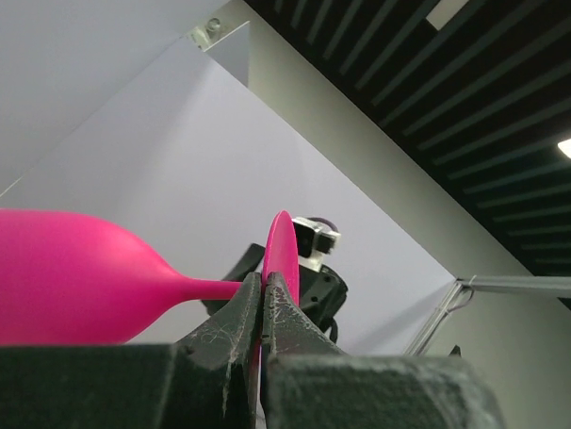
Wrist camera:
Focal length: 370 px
point (490,101) depth estimate (feet) = 6.0
camera proximity point (261,42) vs point (413,335) = point (413,335)
Distance (point (426,12), point (413,335)) (feet) = 4.7
point (426,12) z distance from camera (feet) = 5.4
